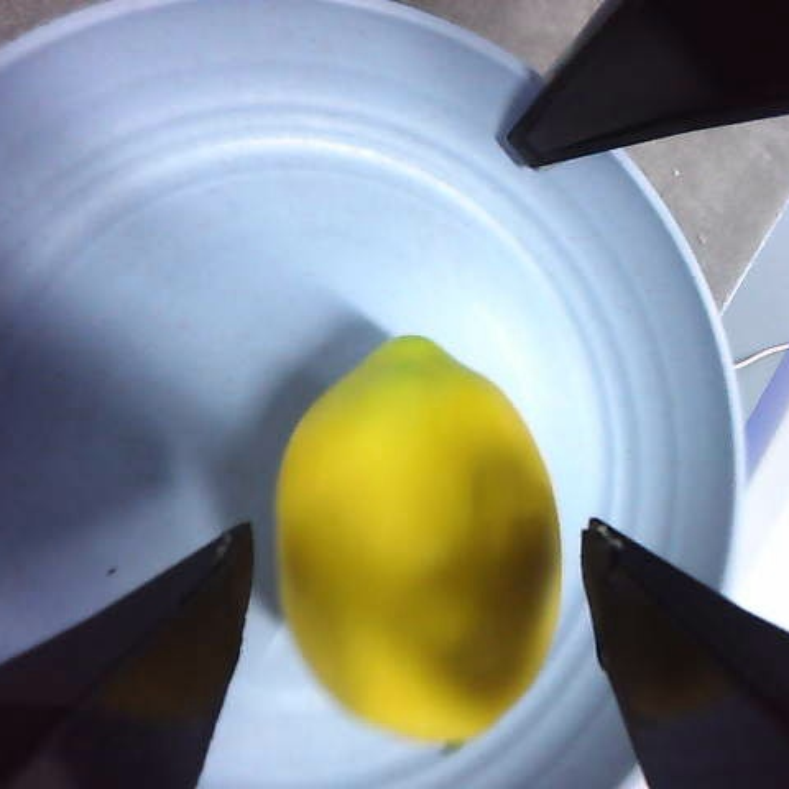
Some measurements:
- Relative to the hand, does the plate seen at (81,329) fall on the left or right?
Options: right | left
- left
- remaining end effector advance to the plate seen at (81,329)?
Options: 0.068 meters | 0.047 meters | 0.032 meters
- 0.068 meters
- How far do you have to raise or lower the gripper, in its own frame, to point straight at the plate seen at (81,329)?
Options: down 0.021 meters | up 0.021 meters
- up 0.021 meters
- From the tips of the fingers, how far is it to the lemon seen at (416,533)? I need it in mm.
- 3 millimeters
